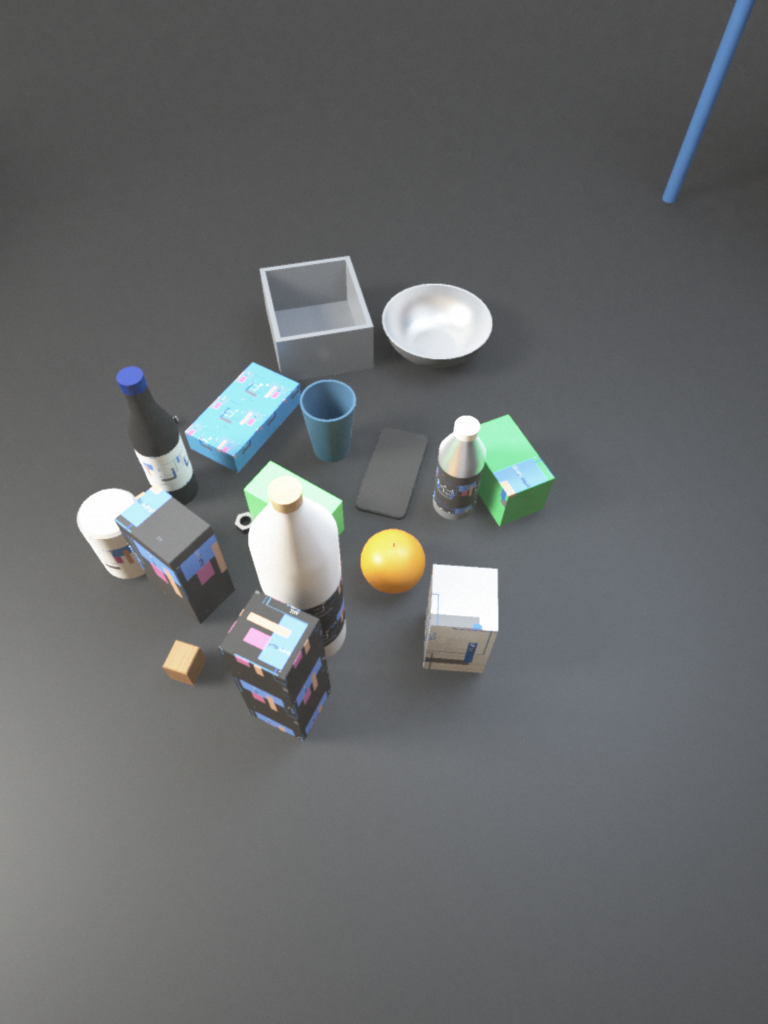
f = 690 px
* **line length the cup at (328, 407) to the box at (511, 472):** 0.284 m
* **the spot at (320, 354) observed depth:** 1.076 m
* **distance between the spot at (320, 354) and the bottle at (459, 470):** 0.344 m
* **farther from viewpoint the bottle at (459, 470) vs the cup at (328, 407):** The cup
